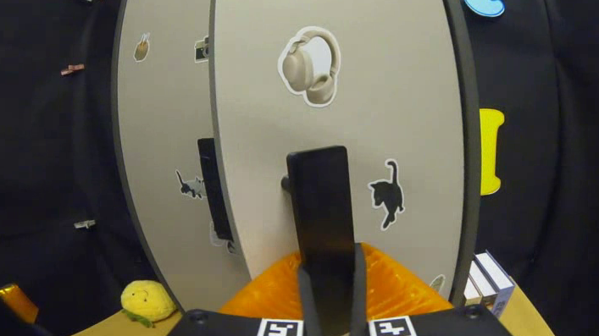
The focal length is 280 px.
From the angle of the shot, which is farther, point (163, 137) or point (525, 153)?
point (525, 153)

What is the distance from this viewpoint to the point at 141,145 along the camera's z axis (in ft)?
0.601

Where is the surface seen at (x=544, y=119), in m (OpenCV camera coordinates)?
(0.561, -0.098, 0.427)

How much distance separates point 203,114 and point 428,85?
0.135m

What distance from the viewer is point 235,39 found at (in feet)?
0.313

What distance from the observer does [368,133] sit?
0.120m

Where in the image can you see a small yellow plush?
[147,302]

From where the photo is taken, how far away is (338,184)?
0.359 ft

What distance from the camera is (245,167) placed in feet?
0.352

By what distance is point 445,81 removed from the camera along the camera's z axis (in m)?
0.128

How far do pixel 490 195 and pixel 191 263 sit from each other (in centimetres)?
60.1

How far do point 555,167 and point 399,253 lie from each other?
2.132 feet

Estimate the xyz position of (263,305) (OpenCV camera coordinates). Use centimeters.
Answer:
(-1.3, 5.4, 8.2)

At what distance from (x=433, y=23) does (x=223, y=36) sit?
115mm

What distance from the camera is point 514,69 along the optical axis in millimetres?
411

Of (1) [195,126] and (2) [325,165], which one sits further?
(1) [195,126]

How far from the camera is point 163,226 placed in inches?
7.58
